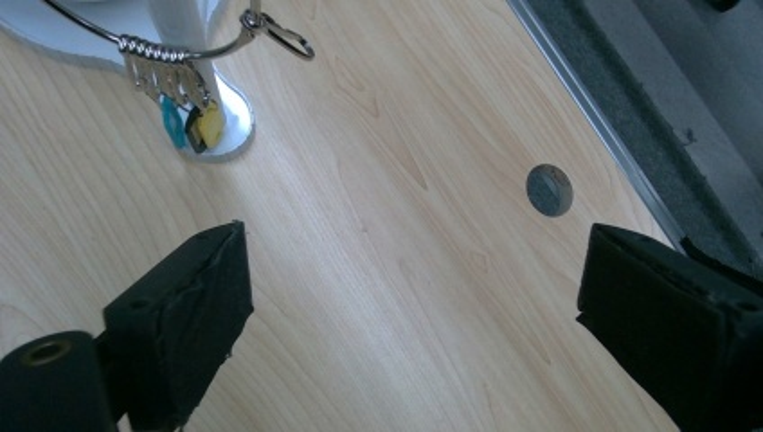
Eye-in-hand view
distance from camera to the small round grey plug? About 35.7 cm
i wonder if the small round grey plug is wider than 9 cm No
